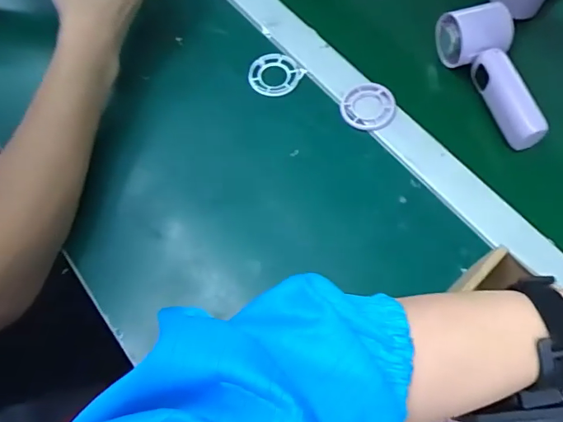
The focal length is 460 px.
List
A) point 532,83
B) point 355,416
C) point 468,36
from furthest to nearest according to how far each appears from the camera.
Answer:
1. point 532,83
2. point 468,36
3. point 355,416

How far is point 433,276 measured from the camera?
1.307 ft

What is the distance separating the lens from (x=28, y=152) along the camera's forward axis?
0.38 m

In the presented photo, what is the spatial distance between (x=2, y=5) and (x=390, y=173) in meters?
0.56

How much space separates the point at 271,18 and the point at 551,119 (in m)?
0.32

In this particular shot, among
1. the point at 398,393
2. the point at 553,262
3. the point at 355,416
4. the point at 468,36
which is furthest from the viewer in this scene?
the point at 468,36

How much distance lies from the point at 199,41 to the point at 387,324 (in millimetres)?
408

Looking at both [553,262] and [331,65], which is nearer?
[553,262]

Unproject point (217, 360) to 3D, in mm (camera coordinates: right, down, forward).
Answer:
(-27, 63, 195)

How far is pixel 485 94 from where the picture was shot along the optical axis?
0.45 m

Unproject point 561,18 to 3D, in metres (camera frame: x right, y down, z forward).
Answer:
(0.313, -0.215, 0.513)

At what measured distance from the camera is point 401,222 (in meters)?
0.42

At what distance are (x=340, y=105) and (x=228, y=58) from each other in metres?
0.14

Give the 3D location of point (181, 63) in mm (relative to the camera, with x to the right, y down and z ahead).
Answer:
(-110, -163, 508)

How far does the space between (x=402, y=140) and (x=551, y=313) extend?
0.748ft

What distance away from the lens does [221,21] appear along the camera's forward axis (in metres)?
0.54

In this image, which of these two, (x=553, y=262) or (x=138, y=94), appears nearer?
(x=553, y=262)

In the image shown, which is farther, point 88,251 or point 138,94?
point 138,94

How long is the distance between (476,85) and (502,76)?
2.8 cm

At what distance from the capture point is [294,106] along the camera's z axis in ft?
1.57

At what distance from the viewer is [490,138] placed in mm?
478

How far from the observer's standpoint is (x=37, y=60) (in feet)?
2.09

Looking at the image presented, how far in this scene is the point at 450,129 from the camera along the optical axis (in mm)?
475
